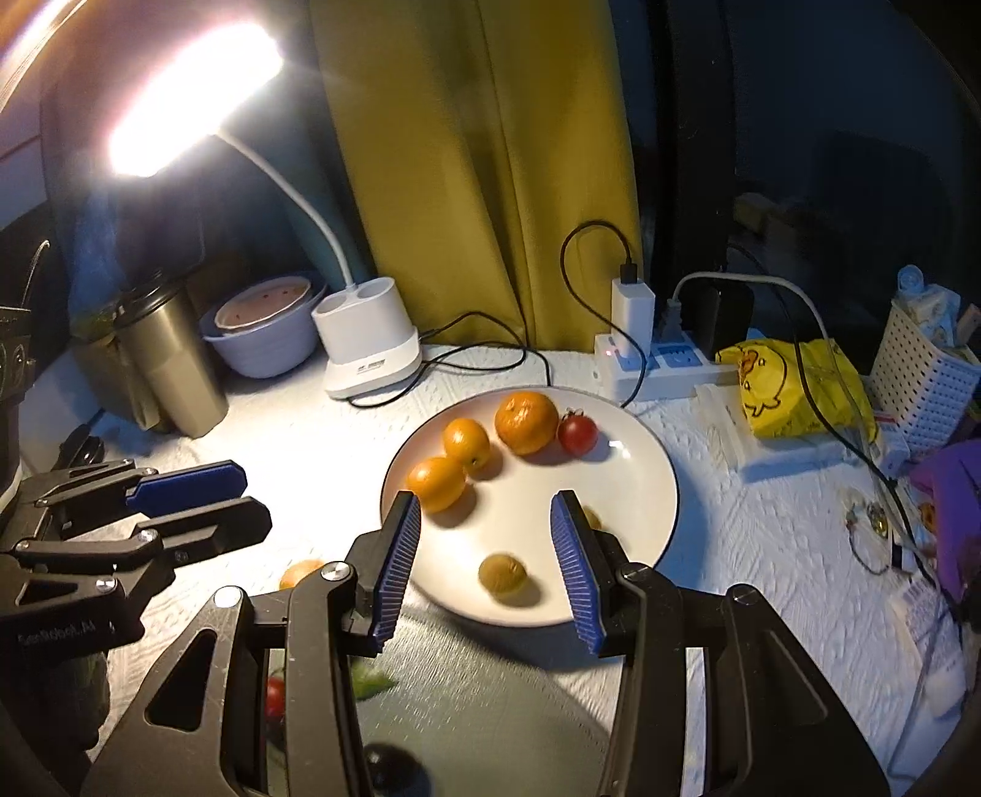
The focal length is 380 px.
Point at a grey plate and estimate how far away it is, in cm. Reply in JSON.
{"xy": [491, 686], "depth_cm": 14.9}
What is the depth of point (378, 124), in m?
0.246
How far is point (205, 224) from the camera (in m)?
0.350
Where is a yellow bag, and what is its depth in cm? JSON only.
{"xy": [790, 387], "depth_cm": 19.9}
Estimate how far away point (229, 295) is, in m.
0.396
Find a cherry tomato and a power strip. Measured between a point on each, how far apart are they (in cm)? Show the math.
Cherry tomato: pixel (577, 432), depth: about 24.9 cm
Power strip: pixel (655, 361), depth: about 29.9 cm
Gap in the image plane: about 10.0 cm
Depth gap = 29.9 - 24.9 = 5.0 cm
Distance = sqrt(gap in the image plane^2 + depth gap^2) = sqrt(10.0^2 + 5.0^2) = 11.2 cm
